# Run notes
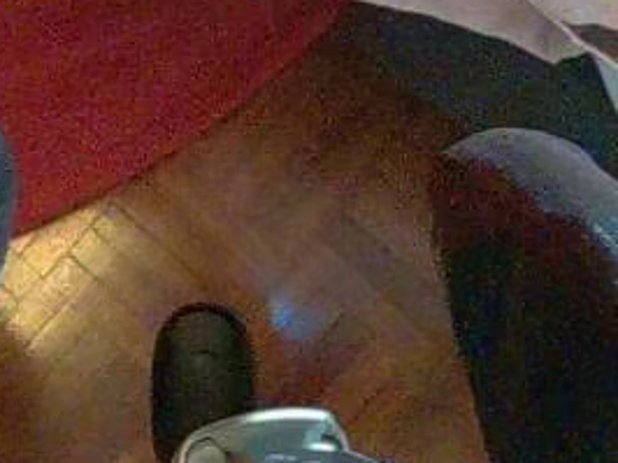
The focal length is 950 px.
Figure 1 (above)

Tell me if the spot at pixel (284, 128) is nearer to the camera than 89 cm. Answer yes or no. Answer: yes
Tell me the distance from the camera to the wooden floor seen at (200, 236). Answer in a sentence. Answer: From the viewpoint of this photo, the wooden floor seen at (200, 236) is 65.8 cm away.
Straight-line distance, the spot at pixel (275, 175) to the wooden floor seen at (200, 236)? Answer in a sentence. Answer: Going straight from the spot at pixel (275, 175) to the wooden floor seen at (200, 236) covers 6.8 cm.
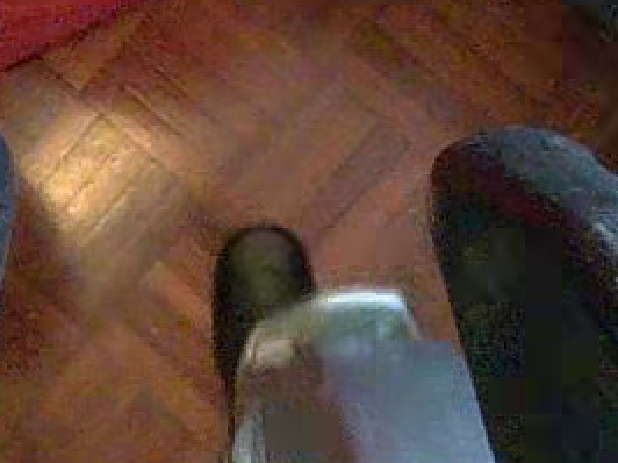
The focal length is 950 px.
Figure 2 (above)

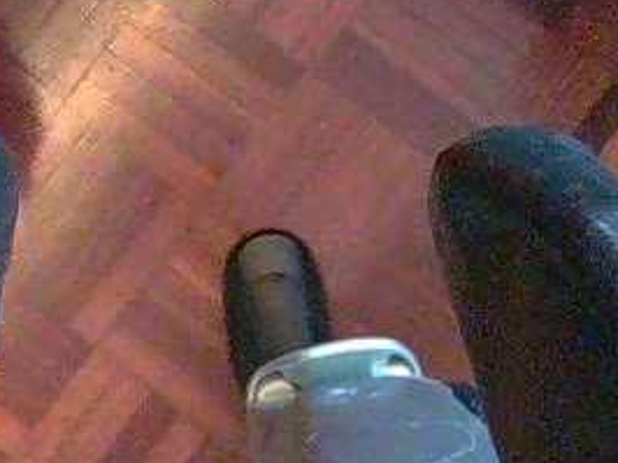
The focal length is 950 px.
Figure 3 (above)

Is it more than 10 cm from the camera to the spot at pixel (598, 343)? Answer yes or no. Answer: no
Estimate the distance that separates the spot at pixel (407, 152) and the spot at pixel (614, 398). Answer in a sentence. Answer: From the spot at pixel (407, 152) to the spot at pixel (614, 398) it is 60.5 cm.
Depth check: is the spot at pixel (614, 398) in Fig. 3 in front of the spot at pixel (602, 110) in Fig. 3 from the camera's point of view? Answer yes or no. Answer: yes
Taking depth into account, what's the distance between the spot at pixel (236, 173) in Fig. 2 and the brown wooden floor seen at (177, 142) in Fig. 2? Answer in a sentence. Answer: The 3D distance between the spot at pixel (236, 173) in Fig. 2 and the brown wooden floor seen at (177, 142) in Fig. 2 comes to 4.6 cm.
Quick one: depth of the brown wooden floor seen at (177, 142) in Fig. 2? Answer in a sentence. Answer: The brown wooden floor seen at (177, 142) in Fig. 2 sits 65.2 cm from the camera.
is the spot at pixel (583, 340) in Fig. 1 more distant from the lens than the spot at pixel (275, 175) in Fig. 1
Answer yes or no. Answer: no
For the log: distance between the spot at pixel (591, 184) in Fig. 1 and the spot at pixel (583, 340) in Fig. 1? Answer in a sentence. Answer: The spot at pixel (591, 184) in Fig. 1 and the spot at pixel (583, 340) in Fig. 1 sit about 1.6 cm from each other.
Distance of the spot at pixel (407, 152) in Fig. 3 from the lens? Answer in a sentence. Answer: The camera's distance to the spot at pixel (407, 152) in Fig. 3 comes out to 67.2 cm.
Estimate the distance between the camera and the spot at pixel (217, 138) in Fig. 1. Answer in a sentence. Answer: The camera is separated from the spot at pixel (217, 138) in Fig. 1 by 65.5 cm.
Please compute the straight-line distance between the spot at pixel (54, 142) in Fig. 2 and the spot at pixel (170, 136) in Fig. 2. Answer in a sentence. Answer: The 3D distance between the spot at pixel (54, 142) in Fig. 2 and the spot at pixel (170, 136) in Fig. 2 comes to 8.3 cm.
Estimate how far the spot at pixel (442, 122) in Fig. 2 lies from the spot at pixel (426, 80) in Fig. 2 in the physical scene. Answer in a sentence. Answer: From the spot at pixel (426, 80) in Fig. 2 to the spot at pixel (442, 122) in Fig. 2 it is 3.1 cm.
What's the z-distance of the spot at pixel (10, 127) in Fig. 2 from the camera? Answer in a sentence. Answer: The camera's distance to the spot at pixel (10, 127) in Fig. 2 comes out to 63.8 cm.
